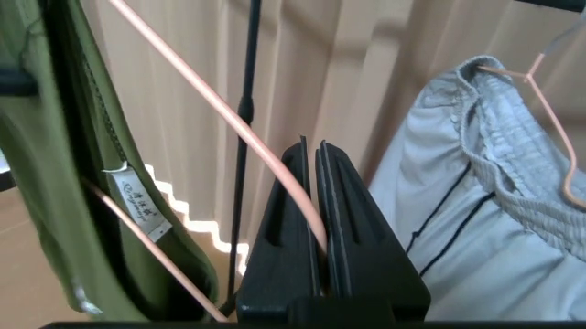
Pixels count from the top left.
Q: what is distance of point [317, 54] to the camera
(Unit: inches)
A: Approximately 26.6in.
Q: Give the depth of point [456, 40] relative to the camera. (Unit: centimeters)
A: The camera is 49.3cm from point [456, 40].
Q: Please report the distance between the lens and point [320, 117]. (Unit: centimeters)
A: 75.9cm, roughly.
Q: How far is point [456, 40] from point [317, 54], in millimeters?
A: Roughly 288mm.
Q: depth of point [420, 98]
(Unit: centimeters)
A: 48.9cm from the camera.
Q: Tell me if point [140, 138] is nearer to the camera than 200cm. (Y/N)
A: Y
